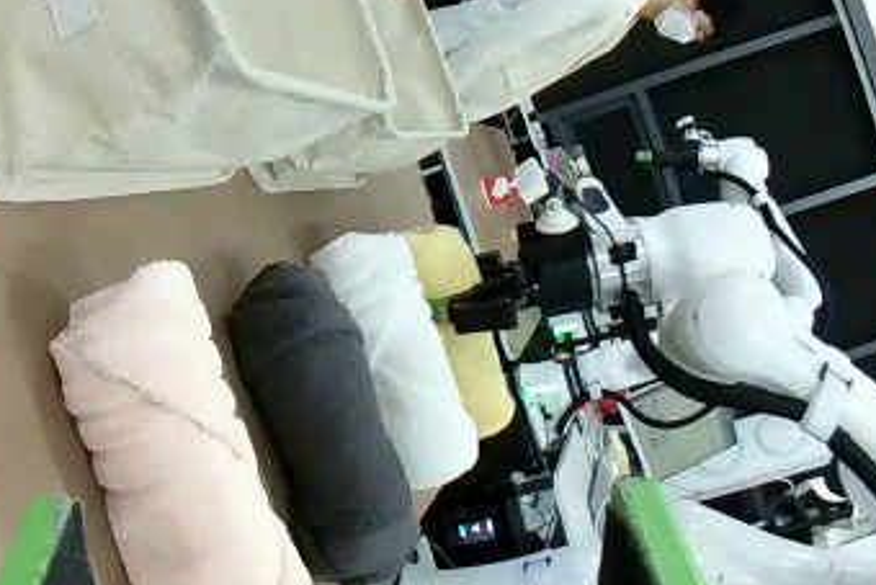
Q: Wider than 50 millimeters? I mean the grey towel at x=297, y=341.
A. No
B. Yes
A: B
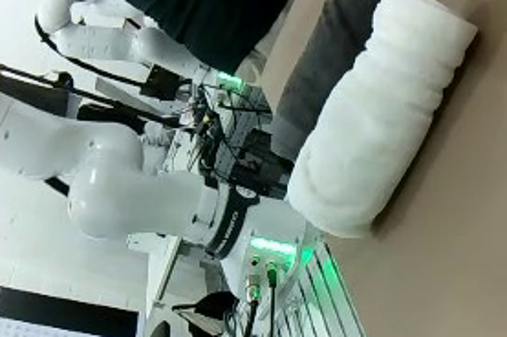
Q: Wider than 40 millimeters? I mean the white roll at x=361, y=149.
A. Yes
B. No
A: A
